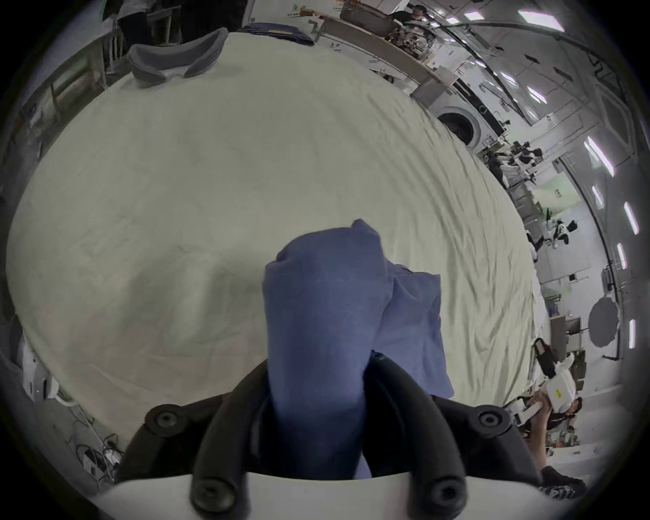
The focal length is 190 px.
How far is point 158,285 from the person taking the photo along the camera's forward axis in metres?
0.119

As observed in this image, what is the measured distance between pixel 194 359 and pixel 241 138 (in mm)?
232

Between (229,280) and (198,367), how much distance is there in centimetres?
7.9

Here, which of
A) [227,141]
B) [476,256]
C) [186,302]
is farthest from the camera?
[476,256]

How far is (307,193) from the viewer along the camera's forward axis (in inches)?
7.90

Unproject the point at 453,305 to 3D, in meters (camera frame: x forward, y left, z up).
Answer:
(0.265, -0.210, -0.073)

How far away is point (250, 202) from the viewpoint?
17.1 cm

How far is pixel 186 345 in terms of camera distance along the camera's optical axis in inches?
4.67

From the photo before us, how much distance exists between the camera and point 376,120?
0.320 metres

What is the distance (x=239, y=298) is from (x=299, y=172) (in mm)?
148

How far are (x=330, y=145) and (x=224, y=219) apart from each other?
175mm

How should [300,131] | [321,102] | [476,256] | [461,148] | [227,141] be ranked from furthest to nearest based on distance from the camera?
1. [461,148]
2. [476,256]
3. [321,102]
4. [300,131]
5. [227,141]

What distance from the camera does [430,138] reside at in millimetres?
438

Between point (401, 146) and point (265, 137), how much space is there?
0.268m

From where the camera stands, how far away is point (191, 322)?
125mm

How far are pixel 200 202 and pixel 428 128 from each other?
67.7cm

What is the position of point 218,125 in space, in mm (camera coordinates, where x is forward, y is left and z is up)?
(174, 130, 166)

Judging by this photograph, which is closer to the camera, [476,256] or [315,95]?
[315,95]

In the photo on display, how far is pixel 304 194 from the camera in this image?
7.84 inches

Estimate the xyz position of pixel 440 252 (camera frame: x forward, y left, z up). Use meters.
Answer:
(0.278, -0.187, 0.014)

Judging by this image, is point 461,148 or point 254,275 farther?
point 461,148

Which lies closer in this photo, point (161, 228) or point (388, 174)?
point (161, 228)

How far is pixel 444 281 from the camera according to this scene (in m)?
0.266
